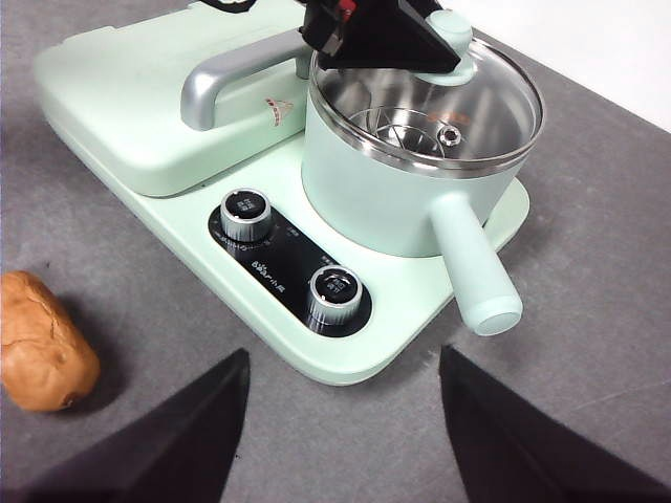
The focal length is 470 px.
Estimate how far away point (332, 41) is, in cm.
29.7
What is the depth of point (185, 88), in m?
0.325
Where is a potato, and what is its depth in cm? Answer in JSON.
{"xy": [49, 364], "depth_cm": 26.7}
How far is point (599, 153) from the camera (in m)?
0.557
